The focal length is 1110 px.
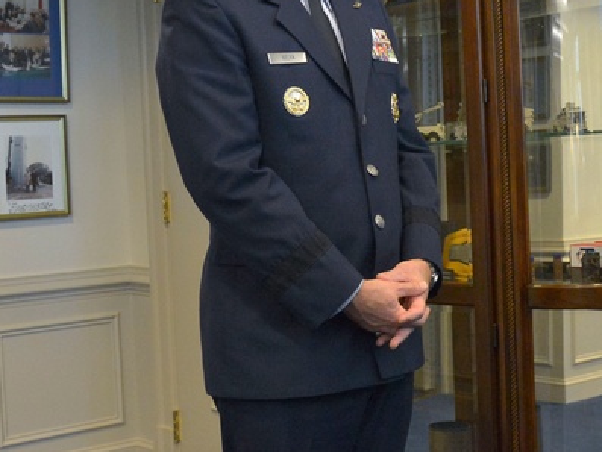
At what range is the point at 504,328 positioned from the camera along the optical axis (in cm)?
260

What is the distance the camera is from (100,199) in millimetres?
4563

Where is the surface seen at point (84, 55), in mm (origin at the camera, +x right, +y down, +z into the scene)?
(-881, -695, 4504)

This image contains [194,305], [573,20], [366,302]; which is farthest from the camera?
[194,305]

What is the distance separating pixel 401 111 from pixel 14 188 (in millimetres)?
2707

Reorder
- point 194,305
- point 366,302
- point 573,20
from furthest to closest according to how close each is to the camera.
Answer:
point 194,305 > point 573,20 > point 366,302

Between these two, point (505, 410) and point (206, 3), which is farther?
point (505, 410)

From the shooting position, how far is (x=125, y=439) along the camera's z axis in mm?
4653

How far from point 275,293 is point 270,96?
1.01 ft

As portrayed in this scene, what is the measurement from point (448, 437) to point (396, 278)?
119cm

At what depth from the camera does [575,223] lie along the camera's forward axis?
2618mm

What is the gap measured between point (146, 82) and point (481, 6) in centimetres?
219

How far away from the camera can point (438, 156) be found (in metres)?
2.88

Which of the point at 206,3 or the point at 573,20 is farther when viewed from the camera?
the point at 573,20

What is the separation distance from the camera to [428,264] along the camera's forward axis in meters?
1.83

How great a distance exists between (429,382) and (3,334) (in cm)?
209

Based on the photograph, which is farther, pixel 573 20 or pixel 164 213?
pixel 164 213

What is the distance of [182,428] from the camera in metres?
4.46

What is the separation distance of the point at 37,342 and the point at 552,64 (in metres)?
2.58

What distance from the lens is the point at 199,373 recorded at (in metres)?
4.31

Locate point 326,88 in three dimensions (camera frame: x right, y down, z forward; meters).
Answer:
(0.04, -0.22, 1.78)

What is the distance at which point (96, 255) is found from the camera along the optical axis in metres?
4.56

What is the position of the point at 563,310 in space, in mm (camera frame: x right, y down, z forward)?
(609, 194, 2578)
